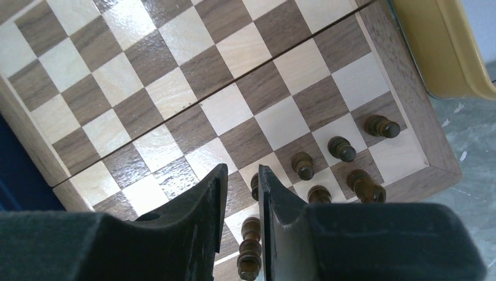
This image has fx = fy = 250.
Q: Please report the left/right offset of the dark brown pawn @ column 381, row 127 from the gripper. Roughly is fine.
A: 3 in right, approximately.
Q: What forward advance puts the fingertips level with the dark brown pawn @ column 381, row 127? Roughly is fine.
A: Approximately 1 in.
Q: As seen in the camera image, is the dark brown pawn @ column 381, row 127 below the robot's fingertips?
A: No.
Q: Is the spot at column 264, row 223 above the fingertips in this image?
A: No.
